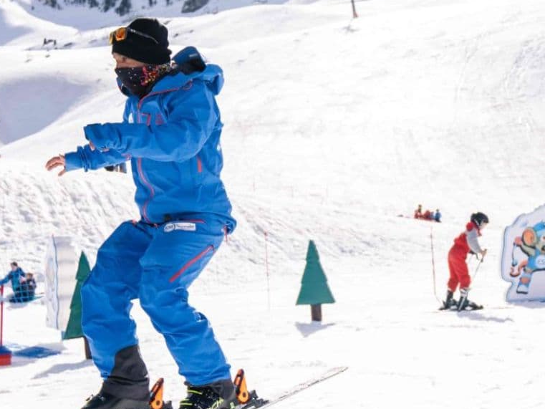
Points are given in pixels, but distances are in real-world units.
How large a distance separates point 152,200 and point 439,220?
73.1 feet

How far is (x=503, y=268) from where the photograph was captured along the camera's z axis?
13191mm

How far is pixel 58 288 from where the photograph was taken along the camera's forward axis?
9.90 meters

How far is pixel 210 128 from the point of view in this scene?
4.43 meters

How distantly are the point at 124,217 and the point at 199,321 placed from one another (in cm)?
1701

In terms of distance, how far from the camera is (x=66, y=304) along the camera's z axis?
9.87 metres

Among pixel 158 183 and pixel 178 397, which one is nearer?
pixel 158 183

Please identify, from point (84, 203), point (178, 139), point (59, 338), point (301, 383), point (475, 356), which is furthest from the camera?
point (84, 203)

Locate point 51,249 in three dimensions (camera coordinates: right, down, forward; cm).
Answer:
(-234, 48, 1002)

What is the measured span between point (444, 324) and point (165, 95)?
23.0 feet

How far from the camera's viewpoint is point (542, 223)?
1305 centimetres

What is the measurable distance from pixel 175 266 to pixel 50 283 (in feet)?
20.1

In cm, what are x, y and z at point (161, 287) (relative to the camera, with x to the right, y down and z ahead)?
(-53, 40, 447)

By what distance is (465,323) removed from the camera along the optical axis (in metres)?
10.7

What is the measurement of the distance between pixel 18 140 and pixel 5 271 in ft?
90.5

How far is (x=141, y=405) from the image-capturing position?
471 cm

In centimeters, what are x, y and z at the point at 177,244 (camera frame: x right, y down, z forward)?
(-46, 20, 446)

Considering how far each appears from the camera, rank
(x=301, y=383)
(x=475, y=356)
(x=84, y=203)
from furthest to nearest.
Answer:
1. (x=84, y=203)
2. (x=475, y=356)
3. (x=301, y=383)

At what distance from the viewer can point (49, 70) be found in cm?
5538

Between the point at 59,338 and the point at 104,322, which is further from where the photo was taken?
the point at 59,338

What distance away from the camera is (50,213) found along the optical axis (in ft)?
68.6

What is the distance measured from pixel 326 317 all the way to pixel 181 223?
797 centimetres

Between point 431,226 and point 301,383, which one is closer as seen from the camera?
point 301,383
